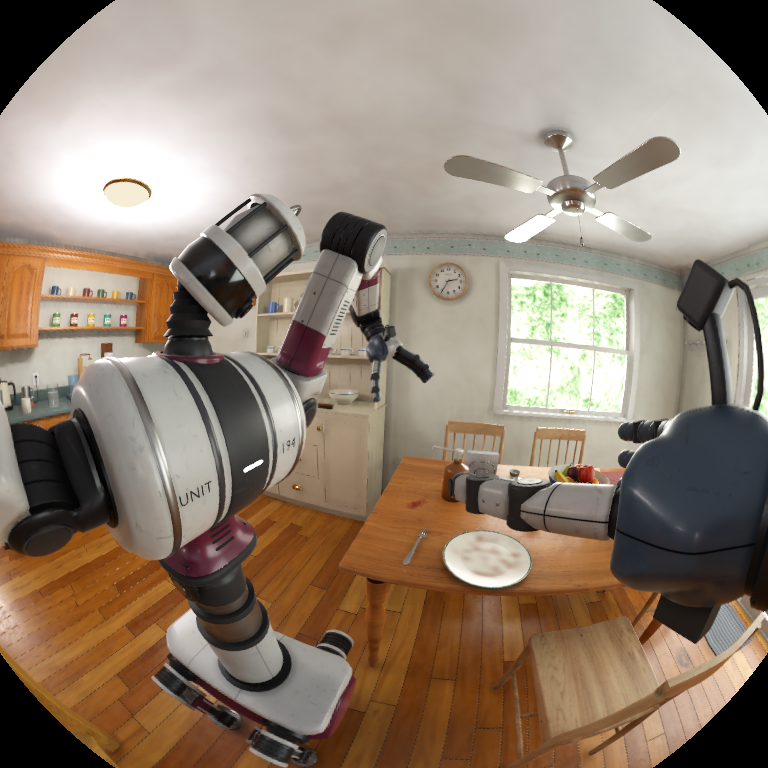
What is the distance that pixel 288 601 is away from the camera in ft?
3.740

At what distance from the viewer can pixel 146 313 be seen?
203.0cm

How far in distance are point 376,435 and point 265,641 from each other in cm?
174.4

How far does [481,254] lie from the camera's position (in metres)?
1.954

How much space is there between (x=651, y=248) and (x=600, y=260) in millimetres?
487

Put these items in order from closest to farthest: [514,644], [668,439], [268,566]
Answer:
[668,439] < [514,644] < [268,566]

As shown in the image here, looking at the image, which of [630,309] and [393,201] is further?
[630,309]

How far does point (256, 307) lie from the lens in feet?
8.311

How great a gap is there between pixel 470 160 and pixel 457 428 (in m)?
1.507

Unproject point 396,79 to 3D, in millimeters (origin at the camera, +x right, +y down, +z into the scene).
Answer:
(43, -1048, 563)

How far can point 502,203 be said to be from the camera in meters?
1.401

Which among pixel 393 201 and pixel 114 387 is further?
pixel 393 201

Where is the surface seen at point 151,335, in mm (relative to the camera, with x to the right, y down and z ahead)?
(-2287, -477, 2093)

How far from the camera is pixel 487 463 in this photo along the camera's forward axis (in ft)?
3.869

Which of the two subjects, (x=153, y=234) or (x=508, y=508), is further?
(x=153, y=234)

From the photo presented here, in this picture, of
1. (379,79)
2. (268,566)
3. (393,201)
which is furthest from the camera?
(393,201)

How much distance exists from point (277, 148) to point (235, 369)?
1.306 meters

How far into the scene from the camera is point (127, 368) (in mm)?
190

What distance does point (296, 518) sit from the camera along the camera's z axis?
1.973 meters

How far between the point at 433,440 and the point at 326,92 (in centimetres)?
228.7

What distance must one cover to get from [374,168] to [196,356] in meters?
1.430

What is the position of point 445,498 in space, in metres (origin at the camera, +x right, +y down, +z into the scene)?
(0.237, 0.442, 1.013)

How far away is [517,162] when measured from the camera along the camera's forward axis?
963mm
